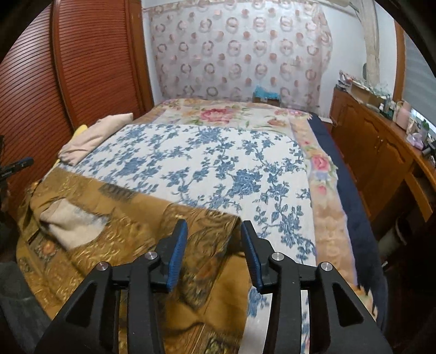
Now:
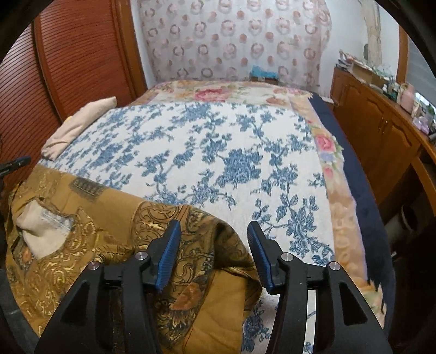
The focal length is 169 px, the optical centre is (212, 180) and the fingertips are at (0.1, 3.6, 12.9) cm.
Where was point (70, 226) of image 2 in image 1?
[105, 222]
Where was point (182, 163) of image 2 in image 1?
[200, 178]
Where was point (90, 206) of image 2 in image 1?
[124, 207]
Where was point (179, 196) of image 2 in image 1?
[199, 203]
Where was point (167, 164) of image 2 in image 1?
[188, 178]
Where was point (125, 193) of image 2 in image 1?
[156, 198]
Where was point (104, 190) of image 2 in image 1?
[137, 194]
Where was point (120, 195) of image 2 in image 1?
[152, 199]
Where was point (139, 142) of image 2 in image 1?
[161, 158]
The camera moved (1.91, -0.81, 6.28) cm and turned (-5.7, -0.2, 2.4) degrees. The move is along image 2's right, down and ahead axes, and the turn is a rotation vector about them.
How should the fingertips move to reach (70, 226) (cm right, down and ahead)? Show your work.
Match in image 1: (105, 222)
Lens distortion: too large to triangulate
Estimated depth ≈ 14.2 cm
Right of the camera ≈ -16.8 cm
Down from the camera ≈ 5.5 cm
Offset = (right, down, depth) − fingertips = (-16.8, 5.5, 14.2) − (0.1, 3.6, 12.9) = (-16.9, 1.9, 1.3) cm
Between the fingers? no
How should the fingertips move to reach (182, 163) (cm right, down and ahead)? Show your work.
Match in image 1: (200, 178)
Lens distortion: small
Corrected for the turn = (200, 178) rotated by (5.7, 0.2, -2.4) degrees = (200, 162)
Disparity in x = 200 − 182 = 18 px
Pixels from centre = 200 − 212 = -12 px
Depth = (focal length × move right − pixels from centre × move ahead) / disparity = (169 × 1.91 − (-12) × 6.28) / 18 = (322.79 − (-75.36)) / 18 = 398.15 / 18 = 22.1 cm
Right of the camera = (x − centre x) × depth / focal length = (182 − 212) × 22.1 / 169 = -3.9 cm
Down from the camera = (y − centre y) × depth / focal length = (163 − 180) × 22.1 / 169 = -2.2 cm
Offset = (right, down, depth) − fingertips = (-3.9, -2.2, 22.1) − (0.1, 3.6, 12.9) = (-4.0, -5.8, 9.2) cm
Between the fingers? no
